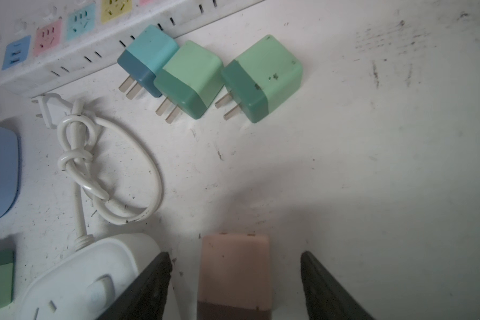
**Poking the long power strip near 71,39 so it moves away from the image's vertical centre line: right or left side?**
Right.

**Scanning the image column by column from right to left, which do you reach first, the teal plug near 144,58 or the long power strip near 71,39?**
The teal plug.

